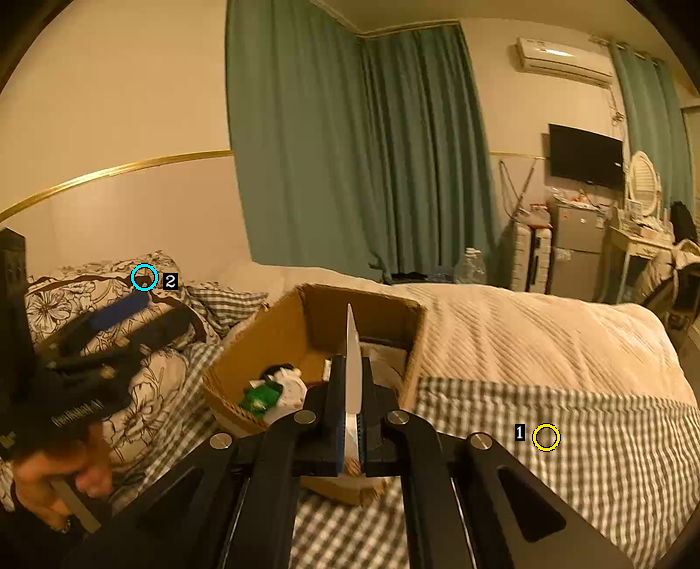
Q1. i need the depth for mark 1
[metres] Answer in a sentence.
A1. The range from the camera to mark 1 is 0.27 meters.

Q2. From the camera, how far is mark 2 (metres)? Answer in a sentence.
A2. Measured from the camera, mark 2 is 0.42 meters away.

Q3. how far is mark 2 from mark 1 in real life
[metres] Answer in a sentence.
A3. The actual distance between mark 1 and mark 2 is close to 0.74 meters.

